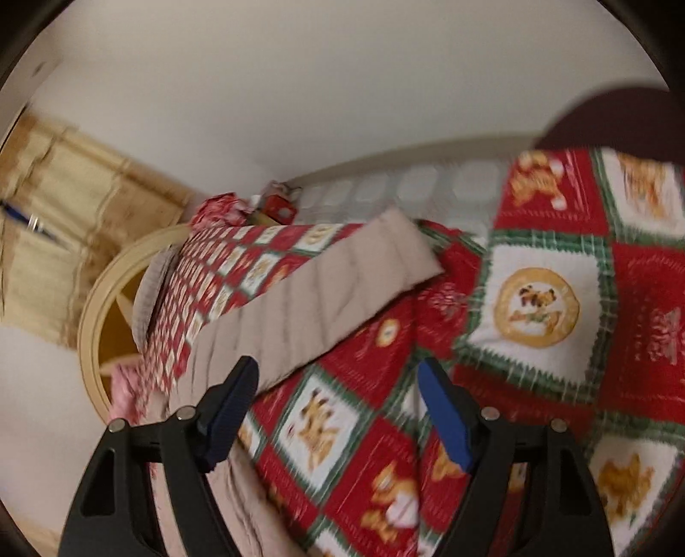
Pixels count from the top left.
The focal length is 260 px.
Input: Can you measure the surface at (255, 510) to the white wall at (342, 86)?
[A] 125 cm
[B] 217 cm
Output: A
Input: What's the depth to the surface at (135, 203)?
[A] 127 cm
[B] 28 cm
[C] 60 cm
[D] 268 cm
Output: A
Input: For the log: distance between the surface at (293, 187) and the surface at (421, 178)?
[A] 177 cm
[B] 283 cm
[C] 110 cm
Output: C
Input: Range to the white wall at (342, 86)?
[A] 83 cm
[B] 304 cm
[C] 197 cm
[D] 127 cm
Output: A
Input: the surface at (153, 166) further than 57 cm from cam
[A] Yes
[B] No
Output: A
Input: whats closer to the camera the surface at (293, 187) or the surface at (421, 178)
[A] the surface at (421, 178)
[B] the surface at (293, 187)
Output: A
Input: I want to know how far the surface at (224, 205) is from the camera.
[A] 76 cm
[B] 137 cm
Output: B
Input: When you look at this picture and think about how far things are from the camera, which would you say is nearer, the surface at (255, 510) or the surface at (158, 193)?
[A] the surface at (255, 510)
[B] the surface at (158, 193)
Output: A
